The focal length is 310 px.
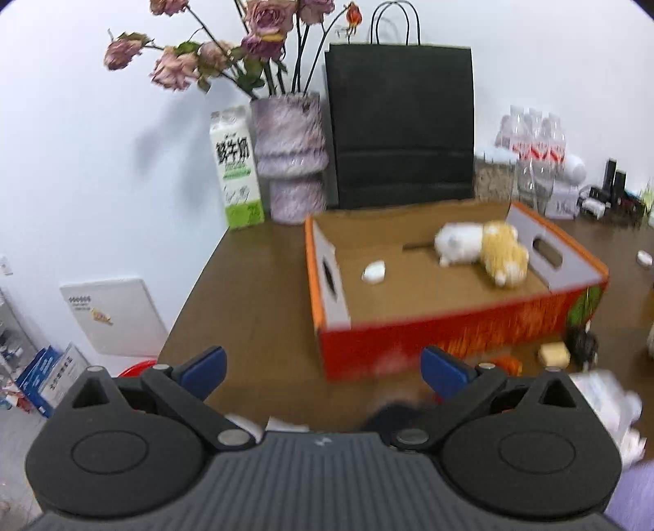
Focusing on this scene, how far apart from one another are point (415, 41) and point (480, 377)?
0.644 meters

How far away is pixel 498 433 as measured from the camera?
0.053m

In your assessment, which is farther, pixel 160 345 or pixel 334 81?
pixel 160 345

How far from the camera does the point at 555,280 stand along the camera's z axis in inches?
12.55

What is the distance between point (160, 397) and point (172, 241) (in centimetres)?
73.8

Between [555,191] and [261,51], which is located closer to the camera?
[261,51]

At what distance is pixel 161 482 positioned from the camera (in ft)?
0.131

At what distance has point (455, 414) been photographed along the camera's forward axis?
67 millimetres

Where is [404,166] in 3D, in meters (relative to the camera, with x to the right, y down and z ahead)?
(0.142, -0.191, 0.510)

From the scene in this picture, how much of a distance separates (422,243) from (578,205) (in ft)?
1.484

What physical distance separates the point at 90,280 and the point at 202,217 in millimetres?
504

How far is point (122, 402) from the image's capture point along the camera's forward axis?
6.4 cm

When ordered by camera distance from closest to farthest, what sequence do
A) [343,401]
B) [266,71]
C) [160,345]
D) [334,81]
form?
[343,401] → [266,71] → [334,81] → [160,345]

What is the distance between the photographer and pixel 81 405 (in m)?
0.063

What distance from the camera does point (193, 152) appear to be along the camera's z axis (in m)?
0.596

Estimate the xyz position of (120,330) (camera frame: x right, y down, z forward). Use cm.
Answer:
(-71.2, 20.1, 88.2)

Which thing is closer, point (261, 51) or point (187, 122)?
point (261, 51)

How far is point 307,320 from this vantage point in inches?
13.40

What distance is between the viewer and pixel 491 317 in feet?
0.744

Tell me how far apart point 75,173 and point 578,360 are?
1.084 m

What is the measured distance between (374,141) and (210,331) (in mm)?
401

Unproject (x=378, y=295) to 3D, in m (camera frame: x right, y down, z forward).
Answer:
(0.065, 0.026, 0.363)

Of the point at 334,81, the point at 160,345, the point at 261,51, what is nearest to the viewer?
the point at 261,51
